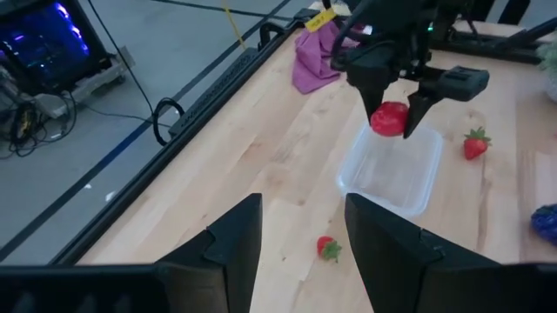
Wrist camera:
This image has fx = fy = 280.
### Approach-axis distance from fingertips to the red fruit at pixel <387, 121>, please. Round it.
It's 26 centimeters.

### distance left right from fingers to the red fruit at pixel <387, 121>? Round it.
About 12 centimeters to the right.

